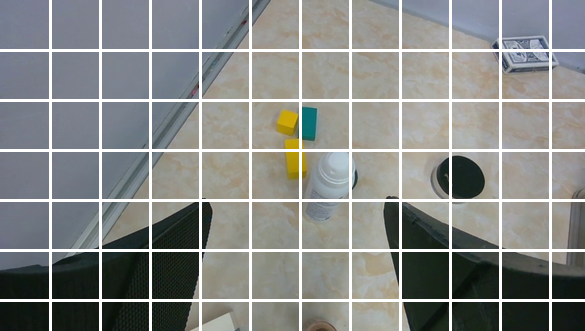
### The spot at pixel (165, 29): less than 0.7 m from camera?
yes

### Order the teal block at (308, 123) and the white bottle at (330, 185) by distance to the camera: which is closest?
the white bottle

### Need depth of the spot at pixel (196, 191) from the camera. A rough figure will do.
about 0.40 m

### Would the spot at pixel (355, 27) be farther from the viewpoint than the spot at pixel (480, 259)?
yes

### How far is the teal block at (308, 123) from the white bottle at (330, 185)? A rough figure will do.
about 0.18 m

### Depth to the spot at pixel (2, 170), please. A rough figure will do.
about 0.29 m

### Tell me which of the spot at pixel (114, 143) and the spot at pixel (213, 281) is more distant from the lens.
the spot at pixel (114, 143)

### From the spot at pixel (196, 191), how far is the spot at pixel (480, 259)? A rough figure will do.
about 0.38 m

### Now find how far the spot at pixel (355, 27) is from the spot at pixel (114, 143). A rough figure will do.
about 0.44 m

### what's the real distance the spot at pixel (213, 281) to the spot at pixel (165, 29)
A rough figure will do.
about 0.35 m

